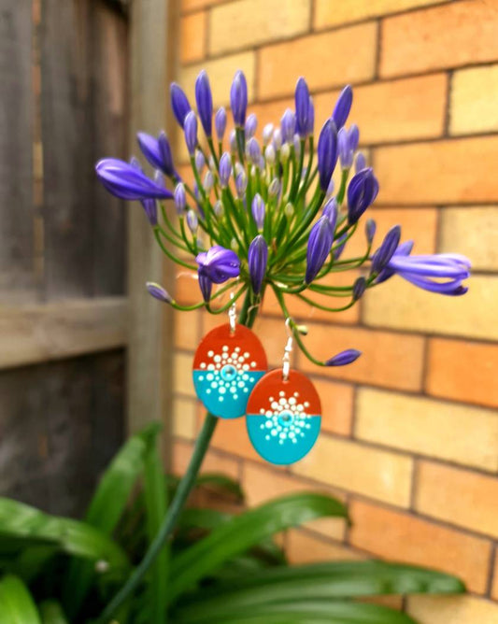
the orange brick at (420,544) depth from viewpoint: 30.8 in
